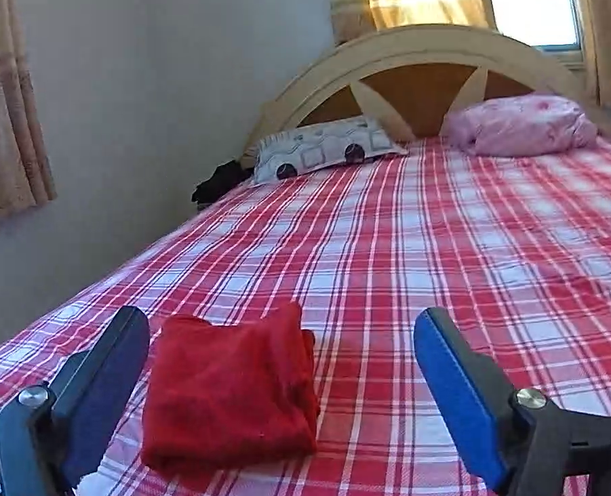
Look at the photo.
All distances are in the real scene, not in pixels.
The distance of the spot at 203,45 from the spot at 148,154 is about 67 centimeters.
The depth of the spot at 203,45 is 200 centimeters.
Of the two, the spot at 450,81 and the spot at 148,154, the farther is the spot at 148,154.
